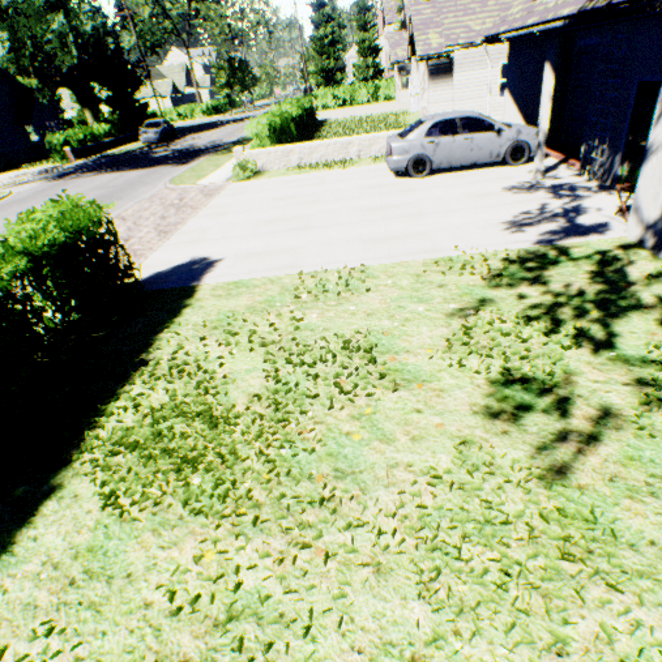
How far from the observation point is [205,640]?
278 cm

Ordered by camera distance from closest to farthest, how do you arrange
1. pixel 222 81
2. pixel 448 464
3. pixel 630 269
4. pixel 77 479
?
pixel 448 464, pixel 77 479, pixel 630 269, pixel 222 81

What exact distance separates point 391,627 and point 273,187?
48.9 ft

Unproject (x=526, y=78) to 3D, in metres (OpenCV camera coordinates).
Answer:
(6.81, -8.65, 14.78)

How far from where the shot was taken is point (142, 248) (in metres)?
11.2

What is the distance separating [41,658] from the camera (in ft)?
9.41

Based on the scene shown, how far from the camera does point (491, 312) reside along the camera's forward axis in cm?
590

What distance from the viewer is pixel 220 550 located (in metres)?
3.28

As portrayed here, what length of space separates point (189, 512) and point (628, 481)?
379 cm

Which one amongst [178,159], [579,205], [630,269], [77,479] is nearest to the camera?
[77,479]

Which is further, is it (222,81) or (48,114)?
(222,81)

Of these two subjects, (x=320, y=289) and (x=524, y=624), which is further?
(x=320, y=289)

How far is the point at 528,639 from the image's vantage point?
7.85 ft

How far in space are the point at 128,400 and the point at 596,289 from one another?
21.9 ft

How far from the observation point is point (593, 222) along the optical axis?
8241mm

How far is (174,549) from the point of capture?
136 inches

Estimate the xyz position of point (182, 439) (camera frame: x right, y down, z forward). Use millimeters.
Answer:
(-1597, 1185, 4541)

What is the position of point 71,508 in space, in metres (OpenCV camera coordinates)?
(-2.46, 1.70, 4.02)

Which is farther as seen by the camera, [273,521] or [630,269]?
[630,269]

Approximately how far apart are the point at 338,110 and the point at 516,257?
1654 inches

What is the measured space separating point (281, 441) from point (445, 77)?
22719 millimetres

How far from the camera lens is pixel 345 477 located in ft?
12.4

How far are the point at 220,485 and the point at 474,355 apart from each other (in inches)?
129
